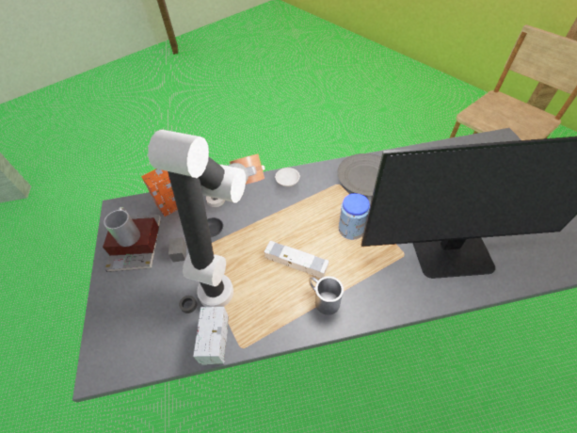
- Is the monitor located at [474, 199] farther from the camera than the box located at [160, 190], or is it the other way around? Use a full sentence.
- From the camera's viewpoint, the farther of the monitor located at [474, 199] and the box located at [160, 190] is the box.
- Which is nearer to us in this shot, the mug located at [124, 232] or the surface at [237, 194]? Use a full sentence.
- The nearer to the camera, of the mug located at [124, 232] and the surface at [237, 194], is the surface at [237, 194].
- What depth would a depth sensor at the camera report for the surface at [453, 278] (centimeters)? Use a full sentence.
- In camera coordinates, the surface at [453, 278] has a depth of 104.1 cm.
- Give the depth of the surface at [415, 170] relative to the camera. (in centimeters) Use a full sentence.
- From the look of it, the surface at [415, 170] is 78.7 cm from the camera.
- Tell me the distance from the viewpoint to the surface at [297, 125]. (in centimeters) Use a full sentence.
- The surface at [297, 125] is at a depth of 280.2 cm.
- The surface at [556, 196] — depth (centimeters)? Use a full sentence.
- From the lens, the surface at [556, 196] is about 89.7 cm away.
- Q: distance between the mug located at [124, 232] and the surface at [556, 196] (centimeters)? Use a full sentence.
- distance from the mug located at [124, 232] to the surface at [556, 196] is roughly 118.6 cm
